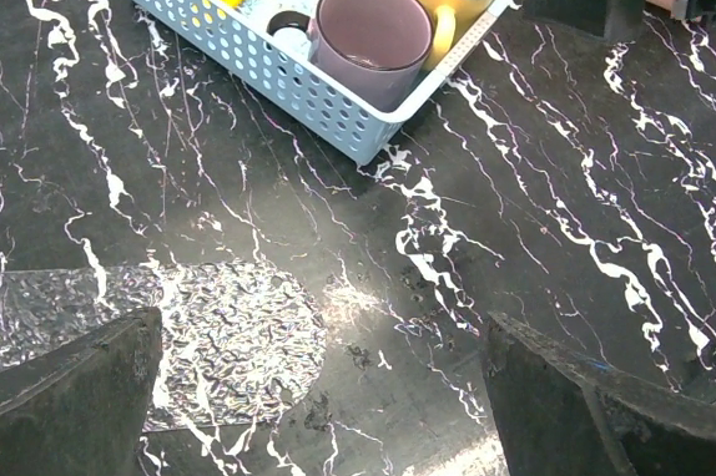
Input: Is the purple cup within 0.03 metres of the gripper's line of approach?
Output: Nope
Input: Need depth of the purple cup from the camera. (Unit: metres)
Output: Roughly 0.39 metres
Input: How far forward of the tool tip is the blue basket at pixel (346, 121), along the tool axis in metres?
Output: Roughly 0.26 metres
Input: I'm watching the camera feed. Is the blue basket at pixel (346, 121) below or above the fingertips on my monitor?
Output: Above
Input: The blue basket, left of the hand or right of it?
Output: Right
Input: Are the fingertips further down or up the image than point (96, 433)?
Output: Up
